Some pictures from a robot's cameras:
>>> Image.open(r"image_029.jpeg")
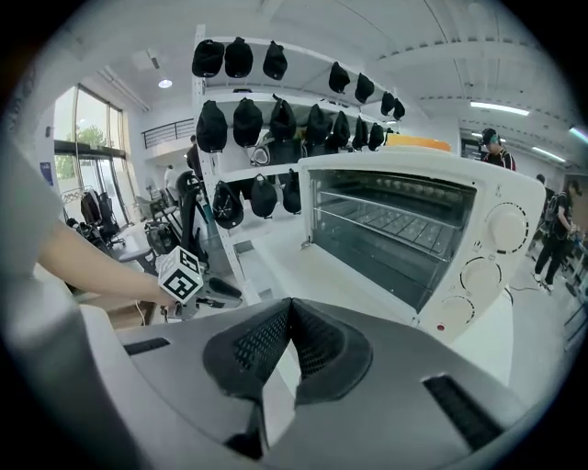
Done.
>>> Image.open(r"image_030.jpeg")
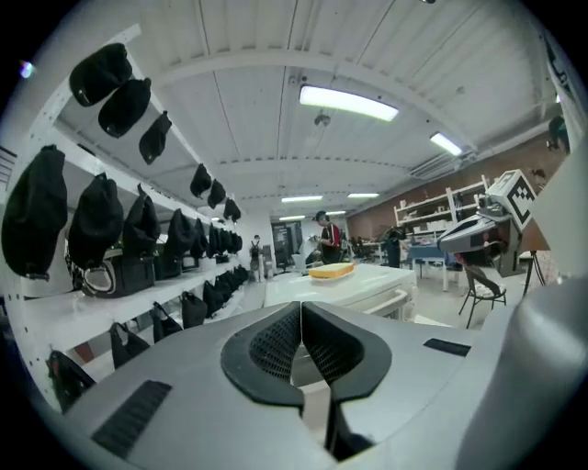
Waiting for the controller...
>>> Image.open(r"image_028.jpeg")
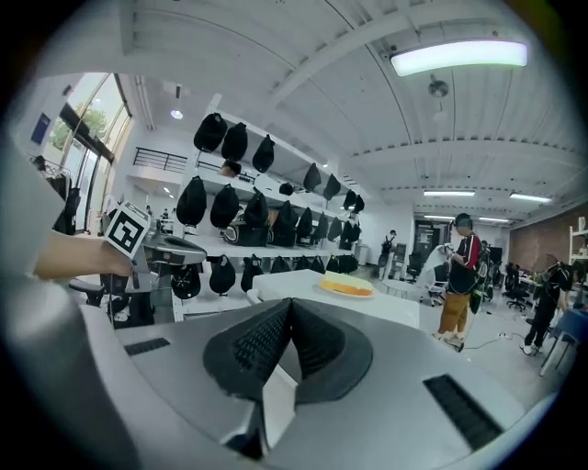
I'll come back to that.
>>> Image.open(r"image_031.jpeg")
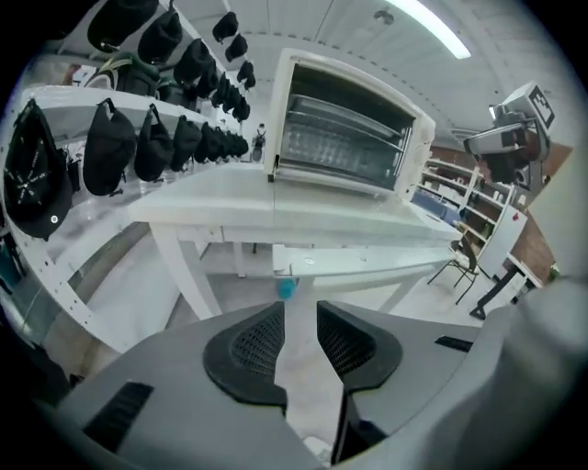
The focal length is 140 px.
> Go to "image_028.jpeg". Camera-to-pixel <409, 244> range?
About 412.6 centimetres
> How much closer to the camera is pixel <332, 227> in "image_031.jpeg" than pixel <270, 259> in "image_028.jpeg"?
85.6 centimetres
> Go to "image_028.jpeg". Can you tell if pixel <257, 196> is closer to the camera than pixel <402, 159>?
Yes
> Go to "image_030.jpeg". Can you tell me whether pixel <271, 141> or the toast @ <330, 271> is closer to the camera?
The toast @ <330, 271>
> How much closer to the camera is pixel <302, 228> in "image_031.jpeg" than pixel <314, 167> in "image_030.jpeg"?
301.2 centimetres
